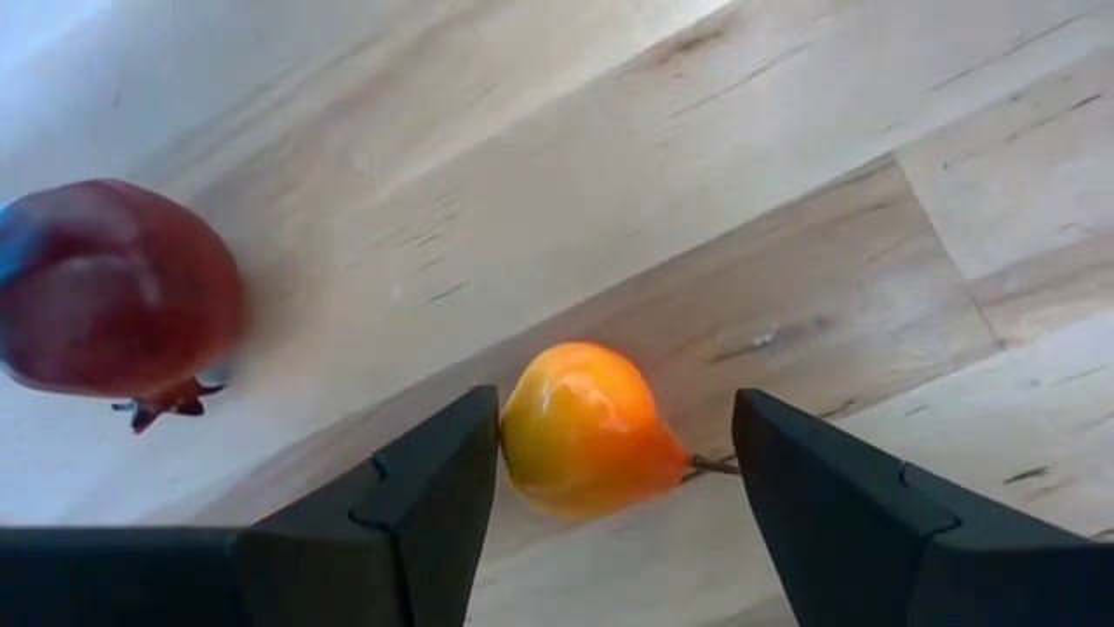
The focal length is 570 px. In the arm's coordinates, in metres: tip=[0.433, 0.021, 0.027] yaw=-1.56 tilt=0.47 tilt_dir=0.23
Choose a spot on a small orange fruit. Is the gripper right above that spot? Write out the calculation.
Small orange fruit: pixel (583, 427)
Spot straight below the gripper: (612, 416)
Error right in the image ≈ -0.005 m
Error up in the image ≈ -0.001 m
Image right, in the arm's axes = (cos(yaw), sin(yaw)) = (cos(-1.56), sin(-1.56)) = (0.011, -1.000)
Image up, in the arm's axes = (-sin(yaw), cos(yaw)) = (1.000, 0.011)
Move = error right × image right + error up × image up = -0.005 × (0.011, -1.000) + (-0.001) × (1.000, 0.011) = (-0.001, 0.005) m
Target = tip + move = (0.433, 0.021) + (-0.001, 0.005) = (0.432, 0.026) m
Distance to move = √((-0.001)² + 0.005²) = 0.005 m
Lined up (within 0.02 m)? 0.005 < 0.02, so yes
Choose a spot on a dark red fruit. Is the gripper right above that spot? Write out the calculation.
Dark red fruit: pixel (114, 286)
Spot straight below the gripper: (612, 416)
Error right in the image ≈ -0.100 m
Error up in the image ≈ 0.026 m
Image right, in the arm's axes = (cos(yaw), sin(yaw)) = (cos(-1.56), sin(-1.56)) = (0.011, -1.000)
Image up, in the arm's axes = (-sin(yaw), cos(yaw)) = (1.000, 0.011)
Move = error right × image right + error up × image up = -0.100 × (0.011, -1.000) + 0.026 × (1.000, 0.011) = (0.025, 0.100) m
Target = tip + move = (0.433, 0.021) + (0.025, 0.100) = (0.458, 0.121) m
Distance to move = √(0.025² + 0.100²) = 0.103 m
Lined up (within 0.02 m)? 0.103 ≥ 0.02, so no
